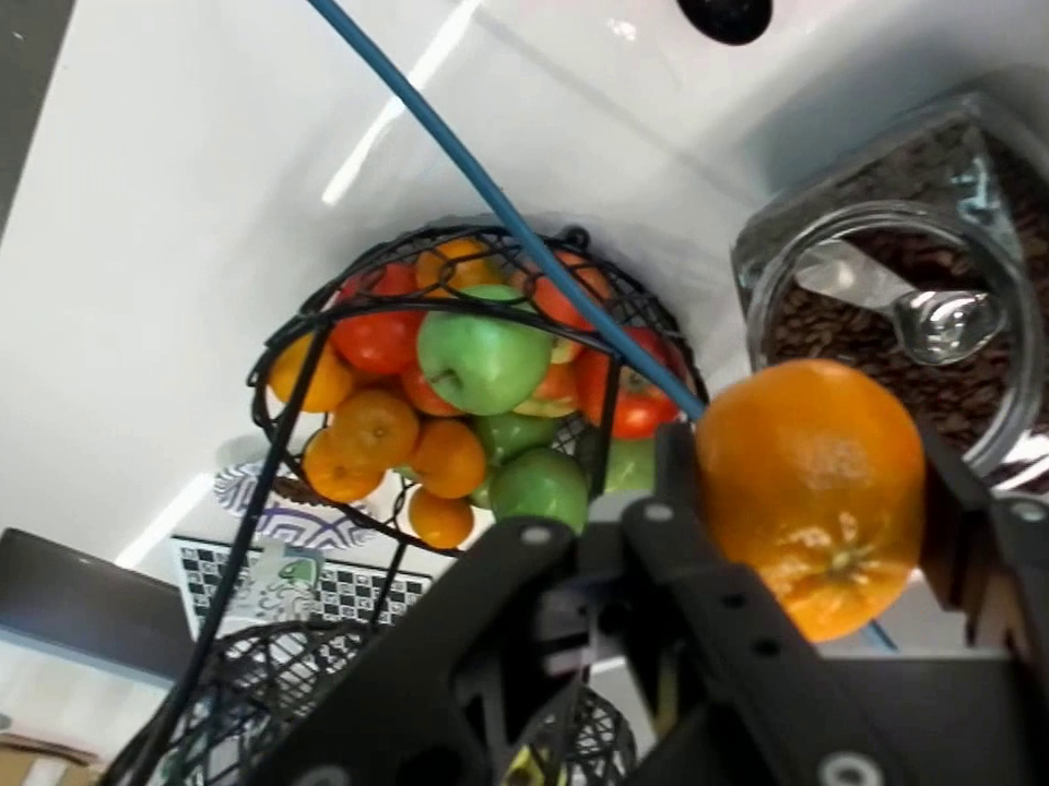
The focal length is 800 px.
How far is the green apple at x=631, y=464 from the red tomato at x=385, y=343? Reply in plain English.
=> Just about 19.4 centimetres.
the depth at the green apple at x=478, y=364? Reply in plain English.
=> The camera is 42.2 centimetres from the green apple at x=478, y=364.
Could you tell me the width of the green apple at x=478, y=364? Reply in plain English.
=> It measures about 6.9 centimetres.
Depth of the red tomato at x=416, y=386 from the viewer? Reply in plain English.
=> 52.3 centimetres or so.
